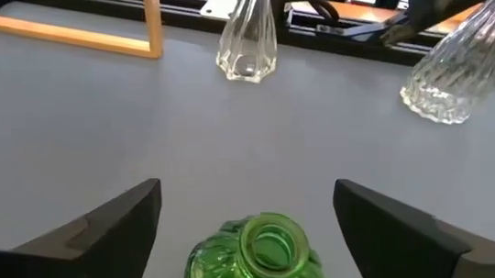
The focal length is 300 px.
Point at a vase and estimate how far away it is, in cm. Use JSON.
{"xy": [247, 43], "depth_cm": 30.9}
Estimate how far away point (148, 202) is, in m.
0.092
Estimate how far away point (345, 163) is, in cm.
24.5
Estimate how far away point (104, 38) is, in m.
0.345
